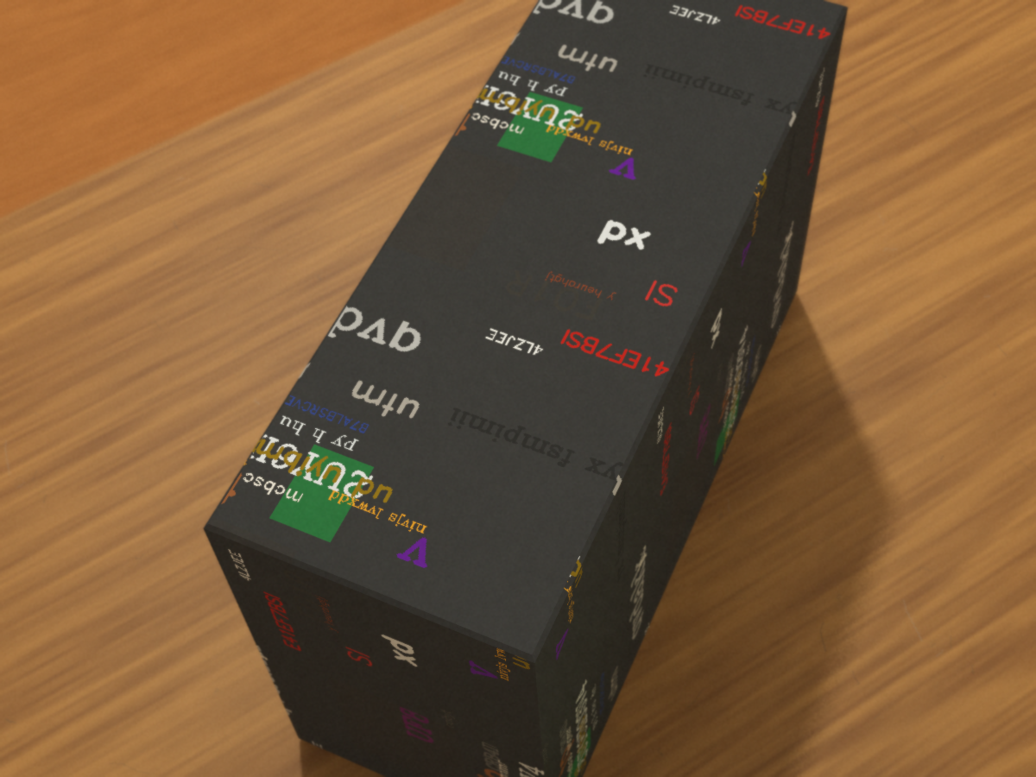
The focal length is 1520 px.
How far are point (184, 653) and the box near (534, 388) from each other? 12.9 cm
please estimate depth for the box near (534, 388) 26.3 cm
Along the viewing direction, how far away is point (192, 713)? 33.7 cm
